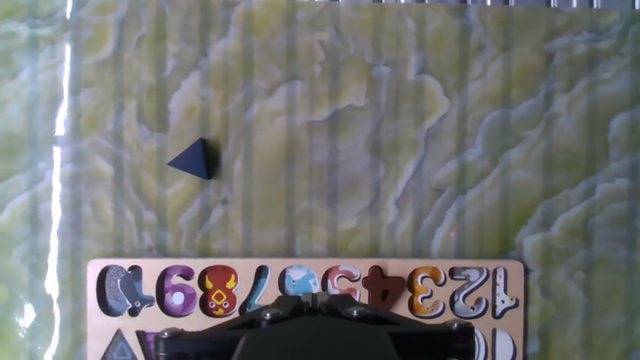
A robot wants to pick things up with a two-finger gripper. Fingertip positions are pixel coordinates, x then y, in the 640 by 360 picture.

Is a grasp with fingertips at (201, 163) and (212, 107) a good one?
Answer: No

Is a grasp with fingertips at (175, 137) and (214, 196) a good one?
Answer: Yes

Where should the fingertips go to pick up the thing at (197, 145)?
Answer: [[169, 183], [224, 143]]

